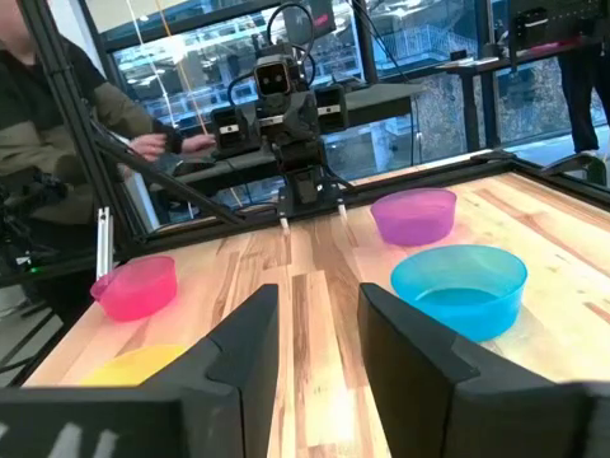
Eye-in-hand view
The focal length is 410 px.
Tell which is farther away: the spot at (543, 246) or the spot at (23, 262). the spot at (23, 262)
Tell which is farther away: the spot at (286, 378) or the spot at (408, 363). the spot at (286, 378)
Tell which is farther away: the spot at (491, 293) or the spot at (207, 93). the spot at (207, 93)
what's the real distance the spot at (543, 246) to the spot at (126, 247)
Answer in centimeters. about 69.5 cm
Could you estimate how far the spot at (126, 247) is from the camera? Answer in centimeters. about 78.9 cm
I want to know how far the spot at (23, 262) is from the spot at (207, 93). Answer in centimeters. about 287.0 cm
